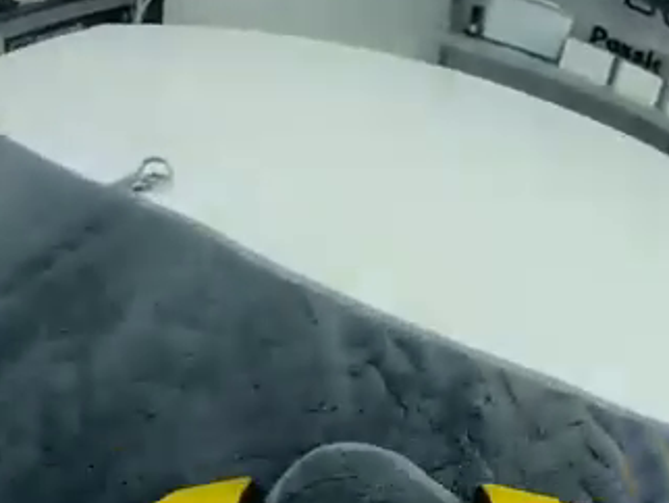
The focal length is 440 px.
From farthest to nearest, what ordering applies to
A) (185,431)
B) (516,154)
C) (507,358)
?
(516,154) > (507,358) > (185,431)

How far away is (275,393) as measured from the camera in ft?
0.471

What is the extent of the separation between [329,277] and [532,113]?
0.492 meters

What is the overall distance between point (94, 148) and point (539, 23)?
194.7 centimetres

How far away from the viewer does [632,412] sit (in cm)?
15.5

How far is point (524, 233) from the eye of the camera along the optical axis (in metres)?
0.272

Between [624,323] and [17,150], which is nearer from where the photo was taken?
[624,323]

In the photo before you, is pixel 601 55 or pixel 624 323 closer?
pixel 624 323

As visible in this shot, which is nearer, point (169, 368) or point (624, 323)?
point (169, 368)

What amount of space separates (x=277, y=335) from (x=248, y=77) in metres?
0.397

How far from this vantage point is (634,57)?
1796 mm

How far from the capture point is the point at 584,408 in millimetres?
149

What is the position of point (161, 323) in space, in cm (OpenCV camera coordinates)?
(-6.8, 2.7, 16.1)

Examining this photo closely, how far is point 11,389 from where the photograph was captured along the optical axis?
123mm

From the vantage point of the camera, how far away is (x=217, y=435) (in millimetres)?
126

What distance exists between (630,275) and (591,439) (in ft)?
0.552

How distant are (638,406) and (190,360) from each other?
199 millimetres

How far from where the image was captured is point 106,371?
139 millimetres

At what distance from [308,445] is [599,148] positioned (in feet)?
1.796

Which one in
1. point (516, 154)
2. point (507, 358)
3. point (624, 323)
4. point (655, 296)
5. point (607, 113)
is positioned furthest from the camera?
point (607, 113)

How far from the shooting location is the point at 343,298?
0.188 meters

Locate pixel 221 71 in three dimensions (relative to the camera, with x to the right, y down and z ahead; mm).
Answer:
(-137, -220, 492)

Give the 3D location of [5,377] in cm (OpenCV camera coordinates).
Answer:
(-12.5, 4.4, 12.7)
